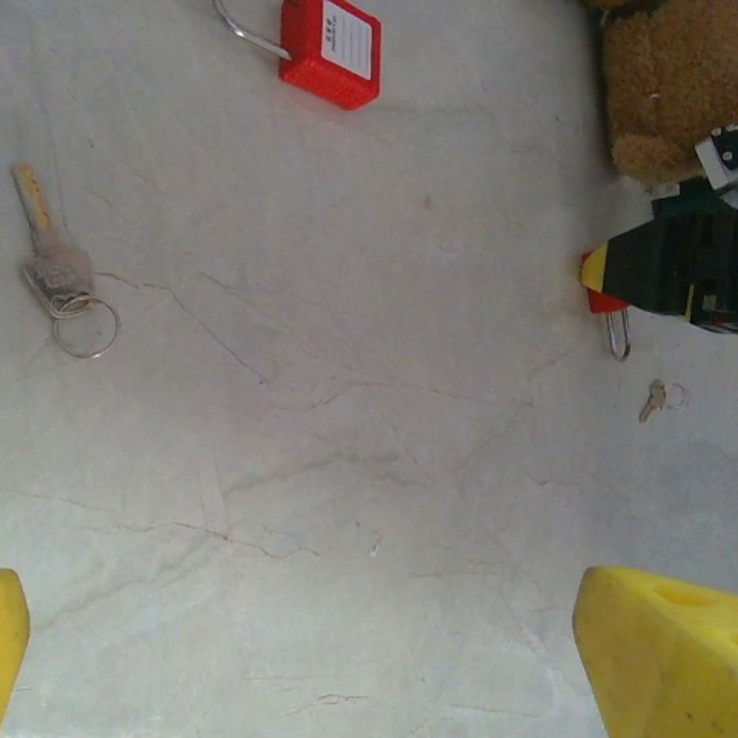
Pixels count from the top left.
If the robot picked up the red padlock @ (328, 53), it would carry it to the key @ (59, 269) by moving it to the left in the frame.
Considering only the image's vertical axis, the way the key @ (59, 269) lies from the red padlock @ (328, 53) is down.
